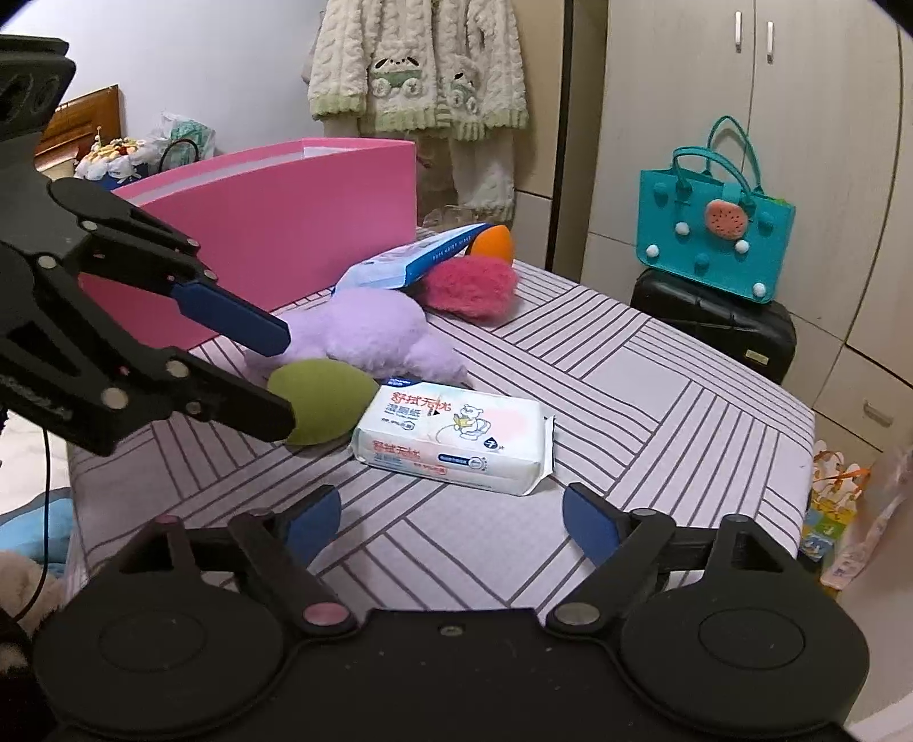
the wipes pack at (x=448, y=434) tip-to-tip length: 8 centimetres
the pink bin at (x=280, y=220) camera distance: 27 centimetres
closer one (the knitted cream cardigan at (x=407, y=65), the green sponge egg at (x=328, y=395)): the green sponge egg
